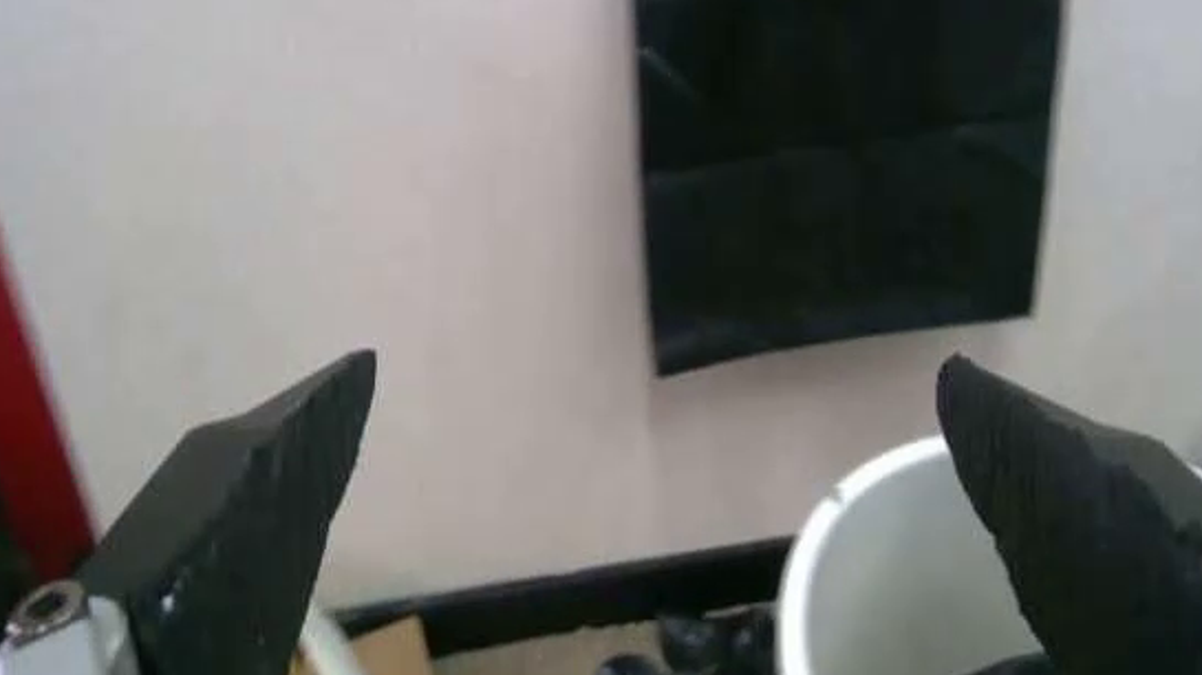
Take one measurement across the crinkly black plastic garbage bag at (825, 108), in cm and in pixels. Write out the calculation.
True size ~ 30.4 cm
Opposite edges: (642, 108), (1050, 108)
Apparent size = 1050 - 642 = 408 px
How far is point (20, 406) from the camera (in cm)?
66.2
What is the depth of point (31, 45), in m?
0.45
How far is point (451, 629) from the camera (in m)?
0.65
